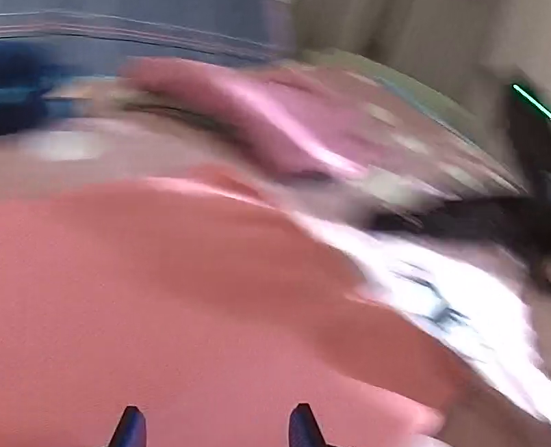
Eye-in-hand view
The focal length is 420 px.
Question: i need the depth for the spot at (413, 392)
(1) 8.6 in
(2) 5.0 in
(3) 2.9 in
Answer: (1) 8.6 in

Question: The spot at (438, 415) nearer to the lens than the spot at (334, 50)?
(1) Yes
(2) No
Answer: (1) Yes

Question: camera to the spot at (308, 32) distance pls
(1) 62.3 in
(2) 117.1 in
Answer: (1) 62.3 in

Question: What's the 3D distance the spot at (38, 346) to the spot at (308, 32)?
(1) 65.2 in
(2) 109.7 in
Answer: (1) 65.2 in

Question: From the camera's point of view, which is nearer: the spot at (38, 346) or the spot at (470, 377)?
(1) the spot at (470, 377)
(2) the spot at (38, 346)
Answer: (2) the spot at (38, 346)

